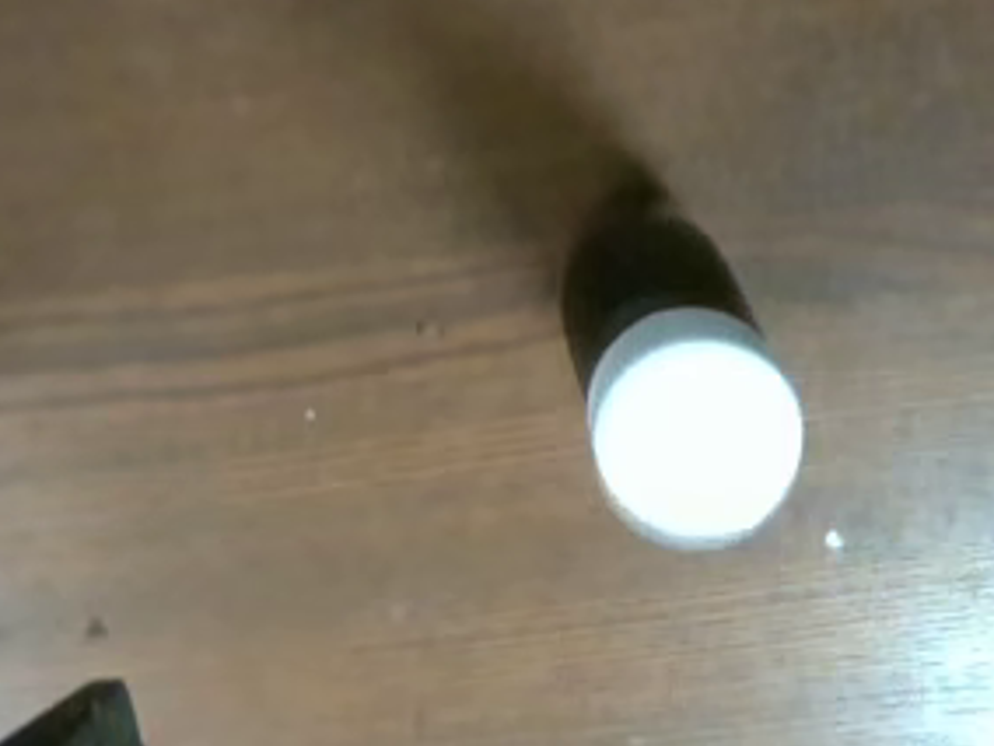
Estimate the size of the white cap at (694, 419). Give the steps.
Physical span: about 3.5 cm
Opposite edges: (694, 309), (694, 548)
Span in pixels = 548 - 309 = 239 px
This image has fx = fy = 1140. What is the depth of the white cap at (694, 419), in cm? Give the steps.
Distance from the camera = focal length * physical span / span in pixels = 1140 * 3.5 / 239 = 16.7 cm
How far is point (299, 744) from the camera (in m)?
0.30
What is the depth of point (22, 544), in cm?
28.7
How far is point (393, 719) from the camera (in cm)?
29.4
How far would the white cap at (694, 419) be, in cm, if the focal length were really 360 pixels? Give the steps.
Distance from the camera = focal length * physical span / span in pixels = 360 * 3.5 / 239 = 5.3 cm
